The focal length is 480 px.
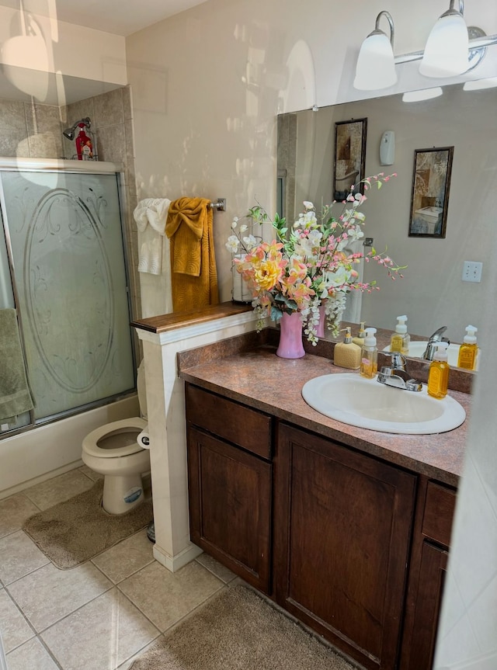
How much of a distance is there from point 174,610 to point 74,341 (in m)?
1.53

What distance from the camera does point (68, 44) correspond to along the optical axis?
231 centimetres

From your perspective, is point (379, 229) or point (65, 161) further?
point (65, 161)

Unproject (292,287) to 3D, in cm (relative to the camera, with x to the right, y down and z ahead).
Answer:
(16, -17, 174)

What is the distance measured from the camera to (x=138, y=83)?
243 centimetres

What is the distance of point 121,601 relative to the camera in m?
1.81

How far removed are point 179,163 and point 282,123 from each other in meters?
0.64

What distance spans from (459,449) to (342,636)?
0.73m

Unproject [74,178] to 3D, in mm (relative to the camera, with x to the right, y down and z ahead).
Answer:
(-924, -835, 2535)

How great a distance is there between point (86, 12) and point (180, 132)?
66 cm

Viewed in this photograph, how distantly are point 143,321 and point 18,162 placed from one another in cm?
118

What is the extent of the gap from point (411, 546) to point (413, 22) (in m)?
1.53

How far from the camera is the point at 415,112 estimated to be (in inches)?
60.1

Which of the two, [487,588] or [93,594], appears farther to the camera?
[93,594]

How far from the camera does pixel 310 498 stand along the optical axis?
1.47m

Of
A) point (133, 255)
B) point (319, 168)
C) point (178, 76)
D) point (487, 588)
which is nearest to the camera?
point (487, 588)

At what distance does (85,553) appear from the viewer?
2047 mm

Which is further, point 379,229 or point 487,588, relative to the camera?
point 379,229

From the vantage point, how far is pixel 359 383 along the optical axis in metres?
1.67

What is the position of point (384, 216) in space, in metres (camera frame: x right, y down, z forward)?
(0.48, -0.42, 1.68)

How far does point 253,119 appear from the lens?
197 cm

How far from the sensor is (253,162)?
6.60 feet

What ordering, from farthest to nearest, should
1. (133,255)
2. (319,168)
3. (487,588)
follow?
(133,255) → (319,168) → (487,588)
